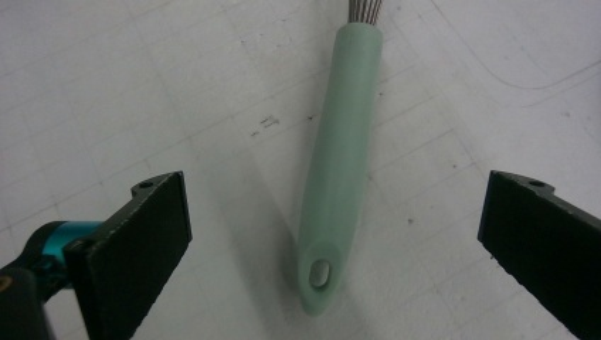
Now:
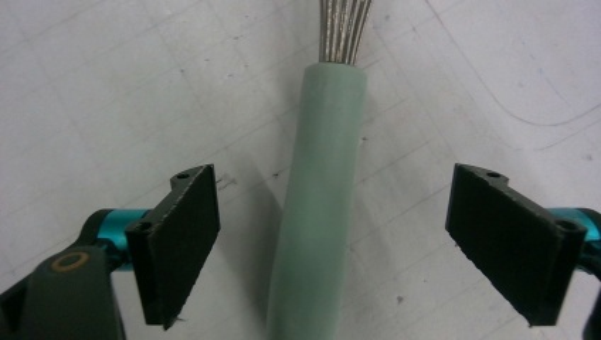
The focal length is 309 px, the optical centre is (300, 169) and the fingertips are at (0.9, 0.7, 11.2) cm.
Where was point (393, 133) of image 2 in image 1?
[403, 91]
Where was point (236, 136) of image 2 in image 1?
[280, 88]
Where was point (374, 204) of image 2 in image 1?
[389, 143]
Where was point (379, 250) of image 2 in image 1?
[392, 179]
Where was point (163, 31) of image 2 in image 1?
[230, 14]
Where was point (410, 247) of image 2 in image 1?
[418, 178]
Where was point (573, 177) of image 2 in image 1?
[554, 129]
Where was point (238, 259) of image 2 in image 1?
[279, 181]
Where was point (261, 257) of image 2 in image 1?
[296, 180]
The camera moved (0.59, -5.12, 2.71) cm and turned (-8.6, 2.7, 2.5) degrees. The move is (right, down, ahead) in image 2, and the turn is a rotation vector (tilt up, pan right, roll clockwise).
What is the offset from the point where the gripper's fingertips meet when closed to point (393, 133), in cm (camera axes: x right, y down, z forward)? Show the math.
Same point in image 1: (403, 91)
Lens distortion: small
Without the rotation = (403, 91) rotated by (8.6, -2.7, -2.5) degrees = (387, 37)
Parallax in y = 37 - 133 = -96 px
Pixels from centre = 37 - 169 = -132 px
Depth = (focal length * move down - pixels from centre * move ahead) / parallax = (309 * (-5.12) - (-132) * 2.71) / (-96) = (-1582.08 - (-357.72)) / (-96) = -1224.36 / (-96) = 12.8 cm
Right of the camera = (x - centre x) * depth / focal length = (393 - 300) * 12.8 / 309 = 3.9 cm
Down from the camera = (y - centre y) * depth / focal length = (133 - 169) * 12.8 / 309 = -1.5 cm
From the fingertips = (right, down, depth) - fingertips = (3.9, -1.5, 12.8) - (0.9, 0.7, 11.2) = (3.0, -2.2, 1.6) cm
Between the fingers? no
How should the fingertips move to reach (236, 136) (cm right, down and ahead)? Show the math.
Same point in image 1: (280, 88)
Lens distortion: small
Without the rotation = (280, 88) rotated by (8.6, -2.7, -2.5) degrees = (259, 37)
Parallax in y = 37 - 136 = -99 px
Pixels from centre = 37 - 169 = -132 px
Depth = (focal length * move down - pixels from centre * move ahead) / parallax = (309 * (-5.12) - (-132) * 2.71) / (-99) = (-1582.08 - (-357.72)) / (-99) = -1224.36 / (-99) = 12.4 cm
Right of the camera = (x - centre x) * depth / focal length = (236 - 300) * 12.4 / 309 = -2.6 cm
Down from the camera = (y - centre y) * depth / focal length = (136 - 169) * 12.4 / 309 = -1.3 cm
From the fingertips = (right, down, depth) - fingertips = (-2.6, -1.3, 12.4) - (0.9, 0.7, 11.2) = (-3.5, -2.0, 1.2) cm
Between the fingers? no
